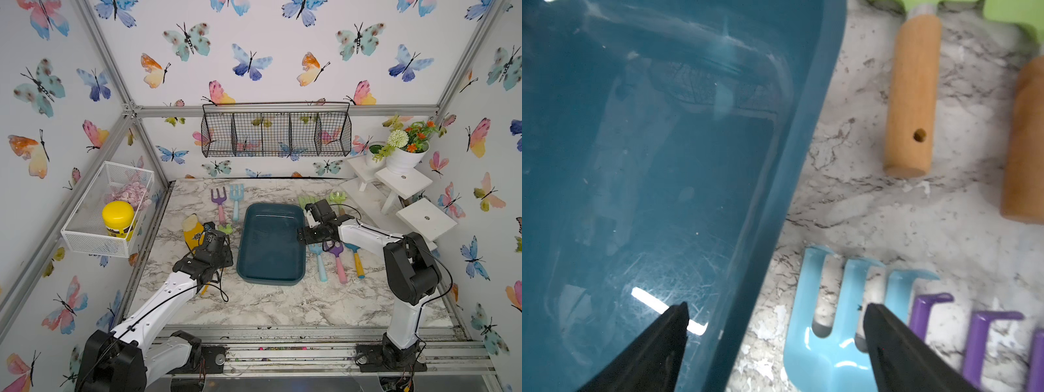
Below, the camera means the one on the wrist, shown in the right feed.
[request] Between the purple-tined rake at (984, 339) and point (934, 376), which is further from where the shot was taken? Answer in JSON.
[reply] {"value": "purple-tined rake at (984, 339)"}
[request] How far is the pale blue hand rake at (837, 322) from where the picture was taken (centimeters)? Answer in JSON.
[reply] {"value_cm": 13.5}
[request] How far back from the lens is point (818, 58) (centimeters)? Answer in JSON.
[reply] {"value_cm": 7.3}
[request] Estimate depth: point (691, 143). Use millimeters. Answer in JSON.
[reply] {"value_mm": 144}
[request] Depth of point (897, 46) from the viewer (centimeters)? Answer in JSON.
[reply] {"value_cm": 12.8}
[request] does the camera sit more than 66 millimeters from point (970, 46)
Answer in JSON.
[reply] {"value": true}
